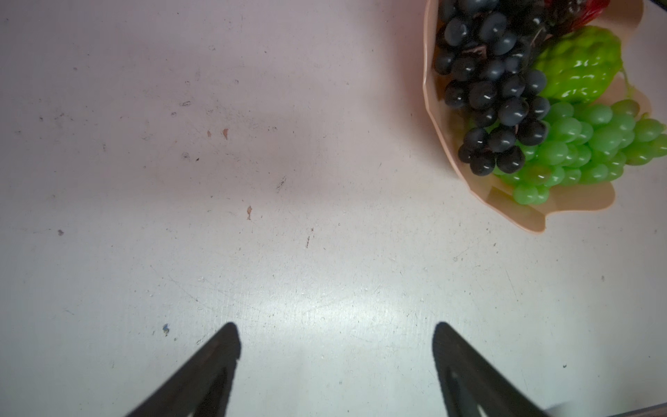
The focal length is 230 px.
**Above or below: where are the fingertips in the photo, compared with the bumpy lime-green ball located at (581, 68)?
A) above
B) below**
B)

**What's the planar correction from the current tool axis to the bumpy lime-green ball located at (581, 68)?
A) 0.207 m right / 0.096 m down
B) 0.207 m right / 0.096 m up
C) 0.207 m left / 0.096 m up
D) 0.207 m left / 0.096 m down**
B)

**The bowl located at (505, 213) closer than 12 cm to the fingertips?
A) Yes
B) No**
B)

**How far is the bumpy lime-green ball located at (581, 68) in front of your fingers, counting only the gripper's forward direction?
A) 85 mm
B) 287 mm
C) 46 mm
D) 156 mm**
D)

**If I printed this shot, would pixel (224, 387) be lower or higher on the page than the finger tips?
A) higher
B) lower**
B)

